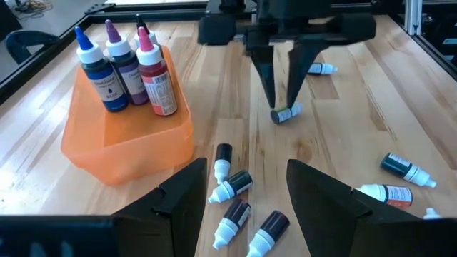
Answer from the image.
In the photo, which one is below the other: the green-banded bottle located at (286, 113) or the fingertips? The fingertips.
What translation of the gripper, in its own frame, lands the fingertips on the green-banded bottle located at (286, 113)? Right: 6.5cm, down: 2.9cm and forward: 20.4cm.
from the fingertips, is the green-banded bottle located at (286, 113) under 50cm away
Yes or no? Yes.
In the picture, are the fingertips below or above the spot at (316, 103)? Below.
